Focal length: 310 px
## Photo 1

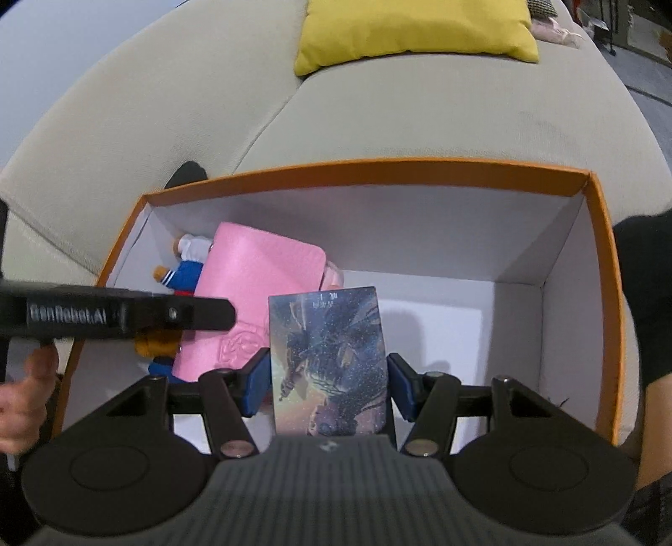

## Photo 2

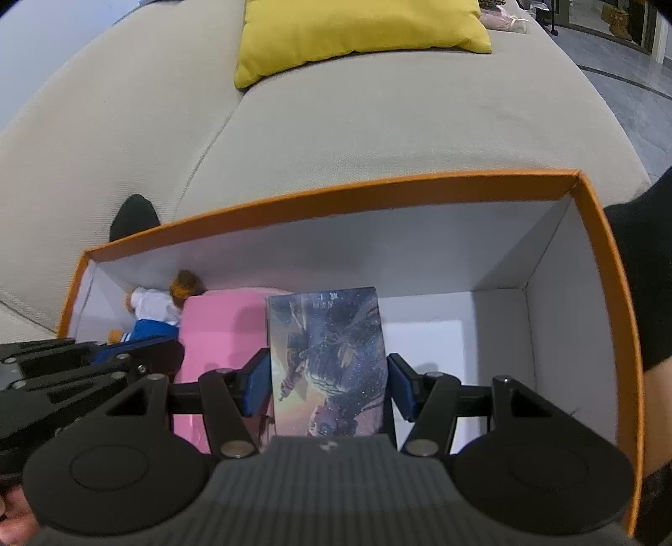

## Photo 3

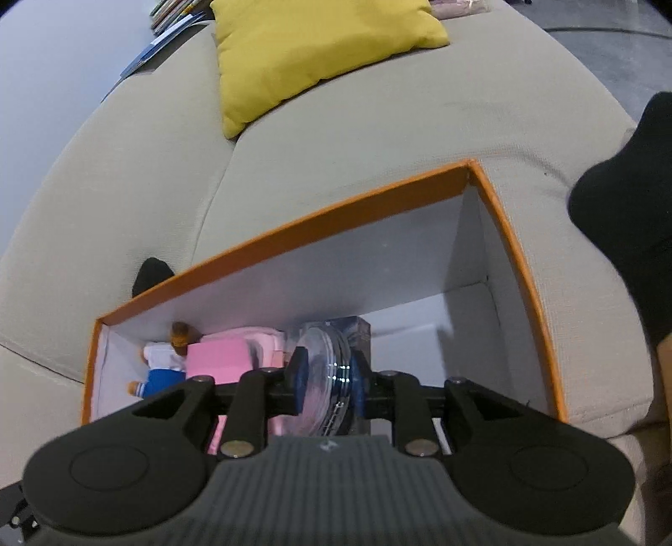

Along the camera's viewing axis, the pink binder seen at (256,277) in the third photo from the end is 18.8 centimetres out.
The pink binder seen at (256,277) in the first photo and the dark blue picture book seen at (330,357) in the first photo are 8.1 centimetres apart.
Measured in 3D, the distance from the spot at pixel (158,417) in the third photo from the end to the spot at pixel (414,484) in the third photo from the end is 6.0 centimetres.
